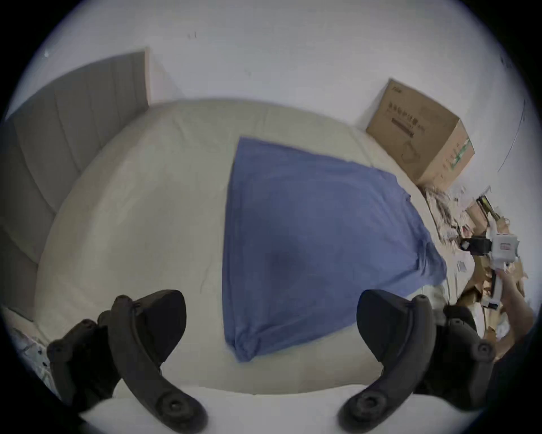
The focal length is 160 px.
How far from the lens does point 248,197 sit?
31.3cm

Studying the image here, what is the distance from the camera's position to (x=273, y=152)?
0.433 m

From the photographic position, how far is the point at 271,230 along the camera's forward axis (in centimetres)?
27.9

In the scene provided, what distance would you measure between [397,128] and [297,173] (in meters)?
0.918

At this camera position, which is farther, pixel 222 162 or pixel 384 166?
pixel 384 166

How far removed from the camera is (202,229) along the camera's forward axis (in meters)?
0.253

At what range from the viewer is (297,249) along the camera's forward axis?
269 mm

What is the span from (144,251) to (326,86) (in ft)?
3.758

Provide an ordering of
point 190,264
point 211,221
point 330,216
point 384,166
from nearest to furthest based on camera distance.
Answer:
point 190,264 < point 211,221 < point 330,216 < point 384,166

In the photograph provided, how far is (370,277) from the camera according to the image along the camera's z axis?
0.266 m

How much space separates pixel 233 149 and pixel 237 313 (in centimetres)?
38.5

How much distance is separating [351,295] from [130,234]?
40.5 centimetres

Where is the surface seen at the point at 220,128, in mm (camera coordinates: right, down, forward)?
(-171, -299, 471)

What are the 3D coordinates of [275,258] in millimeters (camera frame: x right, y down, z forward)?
(7, 64, 251)

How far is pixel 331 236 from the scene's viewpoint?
0.989 feet

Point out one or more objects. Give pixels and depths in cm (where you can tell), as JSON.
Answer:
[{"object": "grey headboard", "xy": [73, 117]}, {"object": "shirt", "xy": [307, 235], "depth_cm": 29.0}]

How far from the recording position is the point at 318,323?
0.202m

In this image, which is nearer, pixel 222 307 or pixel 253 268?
pixel 222 307
